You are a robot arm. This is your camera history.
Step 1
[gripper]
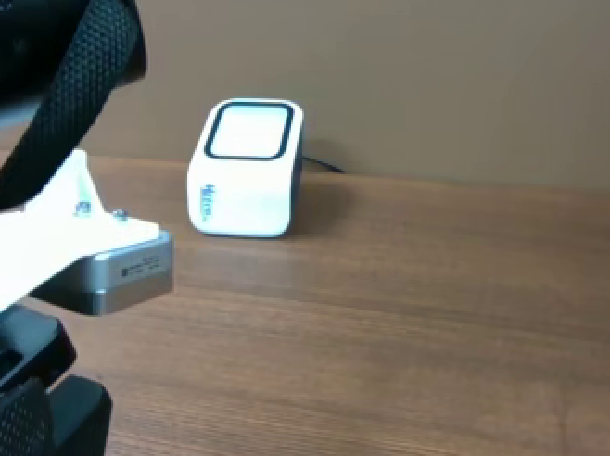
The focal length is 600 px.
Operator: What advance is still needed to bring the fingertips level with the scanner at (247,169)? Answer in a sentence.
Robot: Projected onto the approach axis, the distance from the fingertips to the scanner at (247,169) comes to 39.6 cm.
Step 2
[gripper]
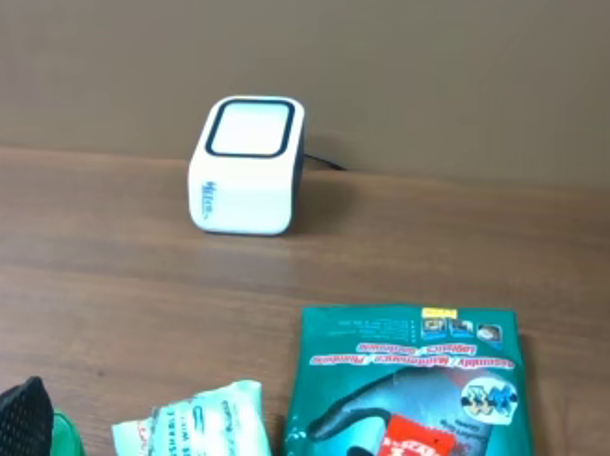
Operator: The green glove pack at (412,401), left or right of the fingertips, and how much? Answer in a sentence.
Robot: The TCP must translate sideways to align with the green glove pack at (412,401), by 3.7 cm right.
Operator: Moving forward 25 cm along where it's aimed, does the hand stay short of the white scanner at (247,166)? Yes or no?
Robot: Yes.
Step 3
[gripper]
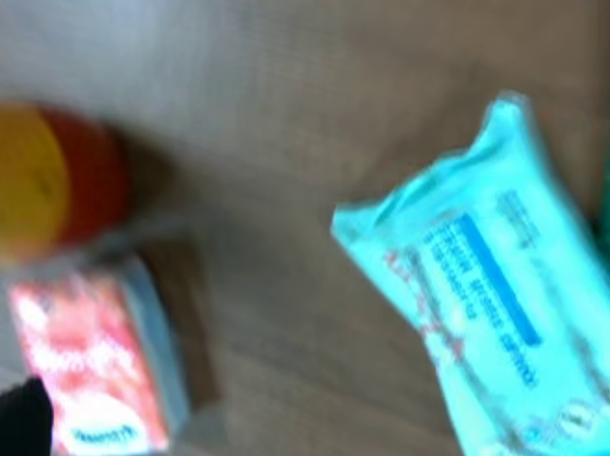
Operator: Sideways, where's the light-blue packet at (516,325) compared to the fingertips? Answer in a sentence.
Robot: The lateral move that lines the hand up with the light-blue packet at (516,325) is 5.7 cm right.
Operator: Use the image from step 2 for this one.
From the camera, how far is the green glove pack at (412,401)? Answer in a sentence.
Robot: In camera coordinates, the green glove pack at (412,401) has a depth of 31.8 cm.
